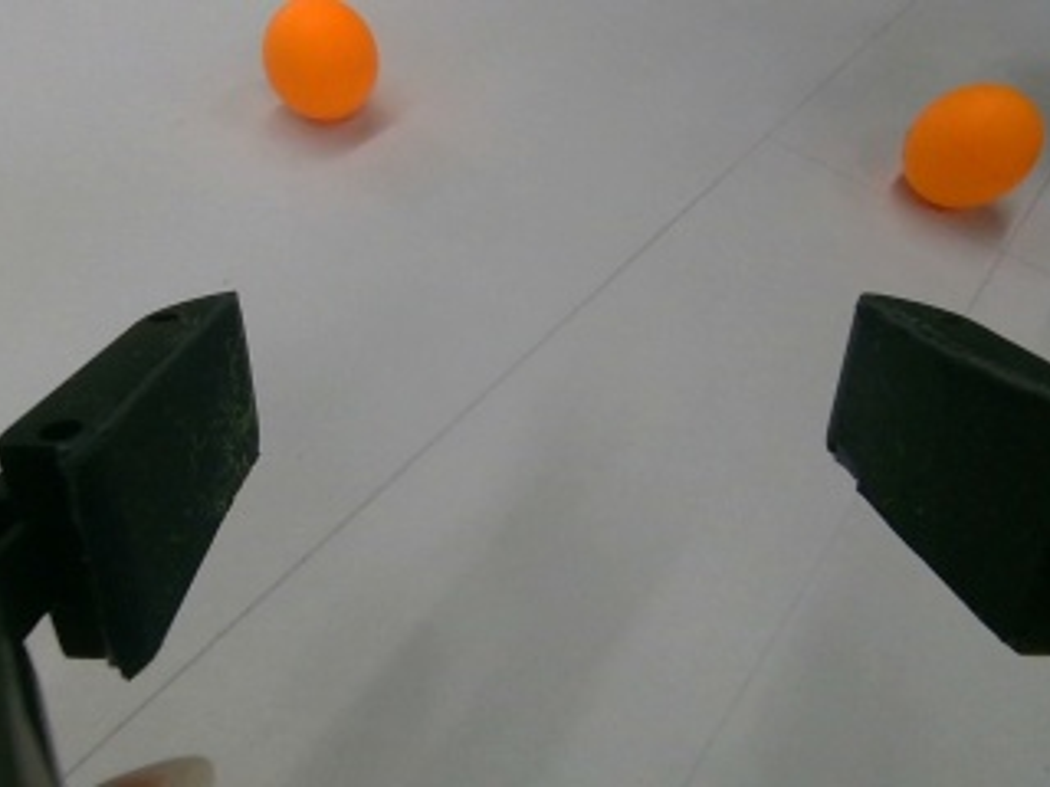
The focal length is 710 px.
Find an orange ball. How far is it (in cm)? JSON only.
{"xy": [976, 139], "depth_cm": 22.9}
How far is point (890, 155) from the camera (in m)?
0.274
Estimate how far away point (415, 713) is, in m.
0.144
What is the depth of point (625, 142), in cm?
26.8
